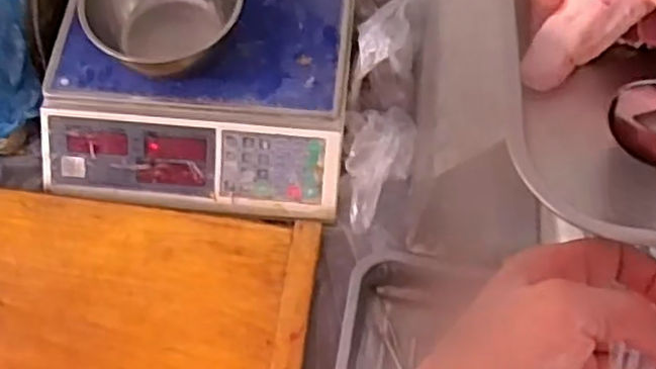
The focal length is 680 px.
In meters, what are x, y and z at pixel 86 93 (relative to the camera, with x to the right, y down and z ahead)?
(-0.265, -0.100, 0.734)

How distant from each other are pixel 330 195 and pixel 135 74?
24.9 centimetres

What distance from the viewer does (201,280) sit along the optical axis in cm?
70.7

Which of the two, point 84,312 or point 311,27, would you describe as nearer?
point 84,312

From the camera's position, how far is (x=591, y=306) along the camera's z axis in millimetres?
292

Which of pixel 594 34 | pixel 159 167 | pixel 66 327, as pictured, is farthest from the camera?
pixel 159 167

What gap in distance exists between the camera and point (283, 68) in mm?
740

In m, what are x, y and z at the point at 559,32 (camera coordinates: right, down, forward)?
(0.127, -0.084, 0.387)

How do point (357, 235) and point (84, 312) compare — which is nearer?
point (84, 312)

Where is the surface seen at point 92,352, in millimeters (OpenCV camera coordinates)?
(-237, 168, 668)

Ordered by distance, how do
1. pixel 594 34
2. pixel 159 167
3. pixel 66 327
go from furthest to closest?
1. pixel 159 167
2. pixel 66 327
3. pixel 594 34

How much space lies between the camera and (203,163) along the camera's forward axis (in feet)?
2.465

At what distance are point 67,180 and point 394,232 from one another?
378mm

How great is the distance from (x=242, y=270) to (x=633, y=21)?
0.448 meters

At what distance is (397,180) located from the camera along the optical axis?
30.80 inches

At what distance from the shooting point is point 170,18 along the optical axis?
2.526 feet

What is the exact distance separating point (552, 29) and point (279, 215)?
432 millimetres

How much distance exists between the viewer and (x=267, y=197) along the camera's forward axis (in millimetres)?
757

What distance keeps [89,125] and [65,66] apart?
0.238 feet

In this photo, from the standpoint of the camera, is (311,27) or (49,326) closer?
(49,326)

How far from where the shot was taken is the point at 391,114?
771 mm

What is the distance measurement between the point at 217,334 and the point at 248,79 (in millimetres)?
271

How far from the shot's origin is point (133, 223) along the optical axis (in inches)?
28.86
